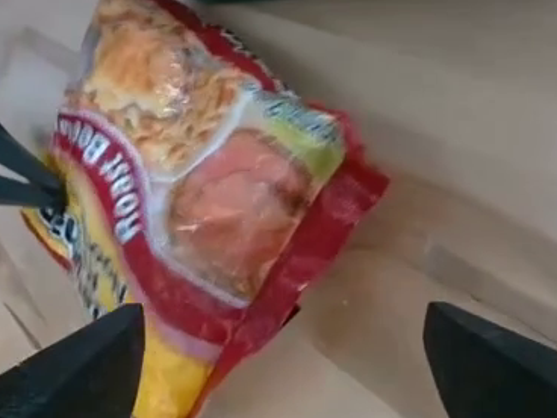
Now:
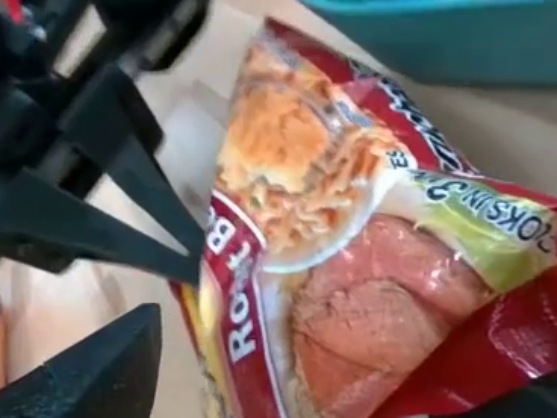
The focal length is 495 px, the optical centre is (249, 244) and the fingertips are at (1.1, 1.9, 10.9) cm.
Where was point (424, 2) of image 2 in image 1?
out of view
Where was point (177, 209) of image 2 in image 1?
[7, 142]
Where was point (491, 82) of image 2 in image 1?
out of view
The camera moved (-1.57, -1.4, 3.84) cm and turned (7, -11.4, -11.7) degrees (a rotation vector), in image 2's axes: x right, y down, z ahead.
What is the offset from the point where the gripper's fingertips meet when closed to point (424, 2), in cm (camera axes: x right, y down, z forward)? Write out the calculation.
In image 1: out of view, so can't triangulate
Depth by eye ≈ 10.7 cm
Right of the camera = (x − centre x) × depth / focal length = (424 − 249) × 10.7 / 495 = 3.8 cm
Down from the camera = (y − centre y) × depth / focal length = (2 − 244) × 10.7 / 495 = -5.2 cm
From the fingertips = (right, down, depth) − fingertips = (3.8, -5.2, 10.7) − (1.1, 1.9, 10.9) = (2.7, -7.1, -0.2) cm
If I closed now, would that point be between the fingertips? no
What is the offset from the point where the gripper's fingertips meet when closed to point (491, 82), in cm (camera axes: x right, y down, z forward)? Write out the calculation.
In image 1: out of view, so can't triangulate
Depth by eye ≈ 14.2 cm
Right of the camera = (x − centre x) × depth / focal length = (491 − 249) × 14.2 / 495 = 6.9 cm
Down from the camera = (y − centre y) × depth / focal length = (82 − 244) × 14.2 / 495 = -4.6 cm
From the fingertips = (right, down, depth) − fingertips = (6.9, -4.6, 14.2) − (1.1, 1.9, 10.9) = (5.8, -6.5, 3.3) cm
If I closed now, would that point be between the fingertips? no
